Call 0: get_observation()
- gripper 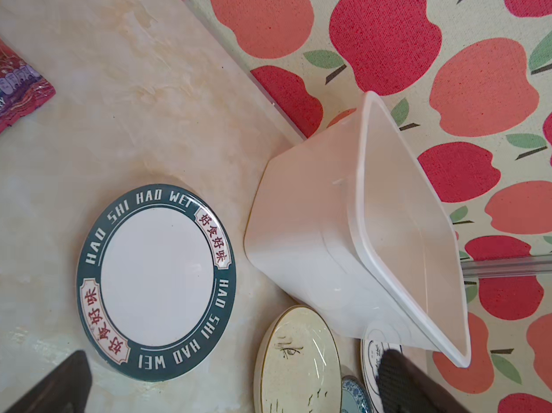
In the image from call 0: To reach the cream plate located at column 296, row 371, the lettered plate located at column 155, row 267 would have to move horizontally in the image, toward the right.
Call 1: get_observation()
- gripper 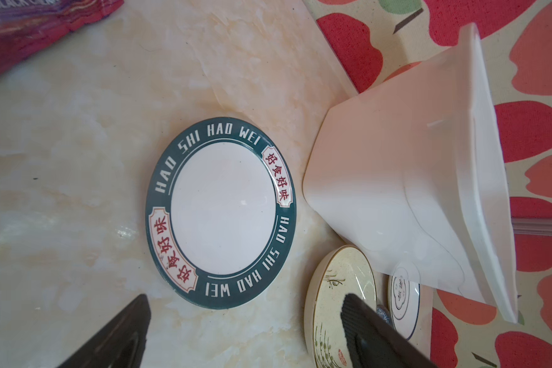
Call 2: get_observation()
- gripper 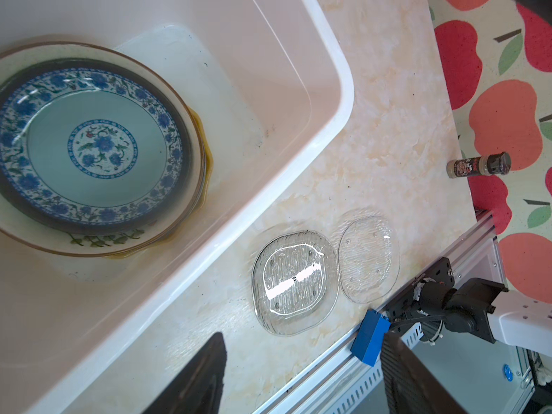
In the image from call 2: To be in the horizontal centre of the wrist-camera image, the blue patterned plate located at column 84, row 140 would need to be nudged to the right.
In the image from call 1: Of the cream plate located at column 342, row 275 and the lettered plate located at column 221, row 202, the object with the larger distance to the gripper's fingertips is the cream plate.
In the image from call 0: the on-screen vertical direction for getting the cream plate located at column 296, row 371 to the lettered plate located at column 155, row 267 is up
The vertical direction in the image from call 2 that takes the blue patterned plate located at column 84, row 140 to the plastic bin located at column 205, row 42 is up.
